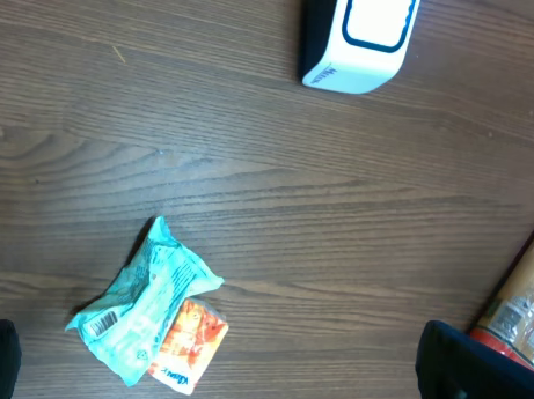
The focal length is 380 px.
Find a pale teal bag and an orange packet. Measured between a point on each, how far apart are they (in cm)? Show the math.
Pale teal bag: at (122, 324), depth ≈ 32.0 cm
Orange packet: at (199, 330), depth ≈ 34.1 cm
Difference in the image plane ≈ 6.6 cm
Depth difference = 34.1 - 32.0 = 2.1 cm
Distance = √(difference in the image plane² + depth difference²) = √(6.6² + 2.1²) = 6.9 cm
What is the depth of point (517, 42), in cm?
50.7
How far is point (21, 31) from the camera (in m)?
0.320
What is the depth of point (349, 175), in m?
0.424
